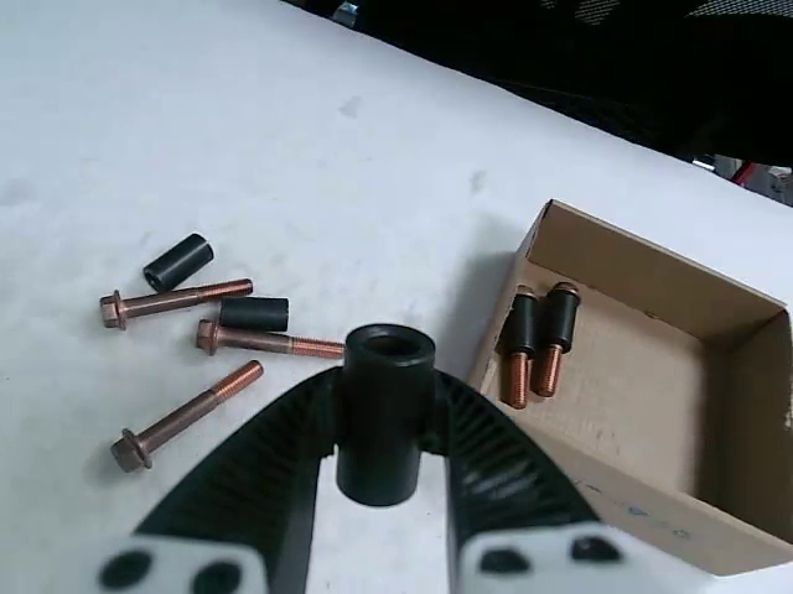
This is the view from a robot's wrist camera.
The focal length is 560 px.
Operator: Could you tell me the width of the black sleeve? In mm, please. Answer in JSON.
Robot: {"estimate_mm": 21}
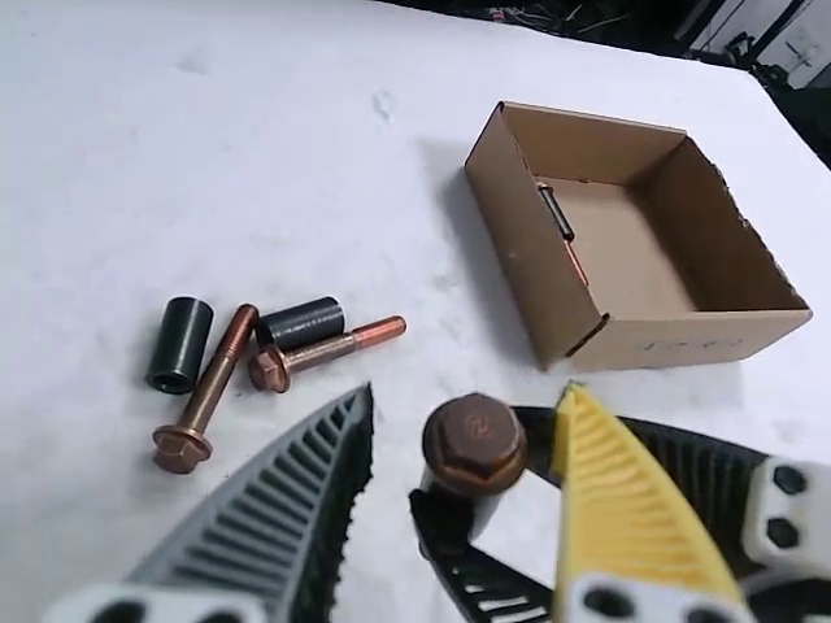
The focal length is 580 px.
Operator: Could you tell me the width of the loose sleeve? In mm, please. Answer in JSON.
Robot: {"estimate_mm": 17}
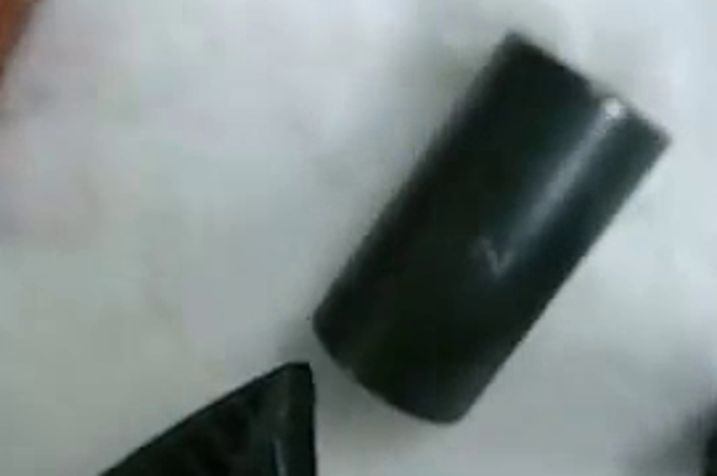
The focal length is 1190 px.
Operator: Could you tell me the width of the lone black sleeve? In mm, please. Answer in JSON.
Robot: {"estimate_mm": 19}
